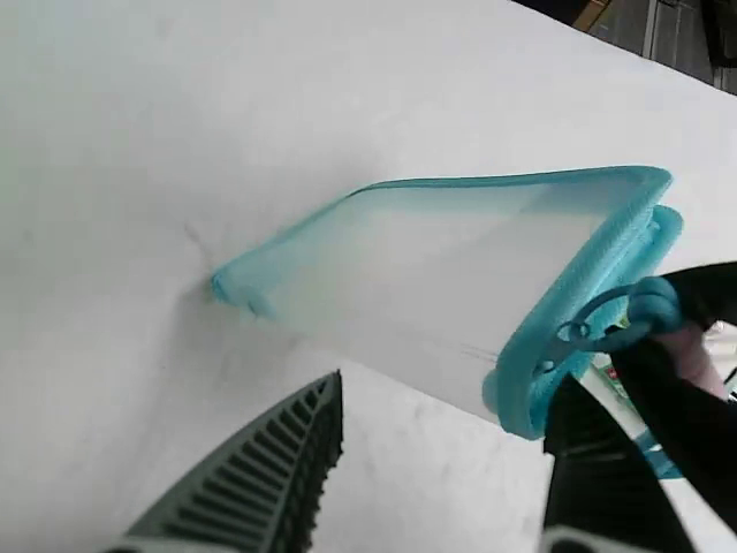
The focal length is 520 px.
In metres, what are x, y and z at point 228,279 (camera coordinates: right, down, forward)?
(-0.085, 0.000, 0.315)

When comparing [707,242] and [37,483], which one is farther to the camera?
[707,242]

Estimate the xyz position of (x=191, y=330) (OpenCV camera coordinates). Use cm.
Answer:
(-10.4, 3.0, 30.6)

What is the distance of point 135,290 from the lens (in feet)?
1.009

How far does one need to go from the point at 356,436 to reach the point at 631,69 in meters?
0.354

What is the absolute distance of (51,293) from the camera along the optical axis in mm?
300

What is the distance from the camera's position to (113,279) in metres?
0.308

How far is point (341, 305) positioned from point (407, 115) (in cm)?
14.8

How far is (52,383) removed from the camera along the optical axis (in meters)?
0.287

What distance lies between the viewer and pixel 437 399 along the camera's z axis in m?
0.317

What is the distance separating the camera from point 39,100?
1.098 feet

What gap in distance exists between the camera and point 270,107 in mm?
356

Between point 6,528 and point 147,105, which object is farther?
point 147,105

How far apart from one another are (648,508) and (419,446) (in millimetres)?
238

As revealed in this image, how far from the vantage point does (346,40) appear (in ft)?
1.257

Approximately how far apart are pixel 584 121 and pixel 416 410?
25.1 cm

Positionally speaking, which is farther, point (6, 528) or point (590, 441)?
point (6, 528)

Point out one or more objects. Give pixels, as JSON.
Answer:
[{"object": "stiffer blue hem", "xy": [599, 278]}]
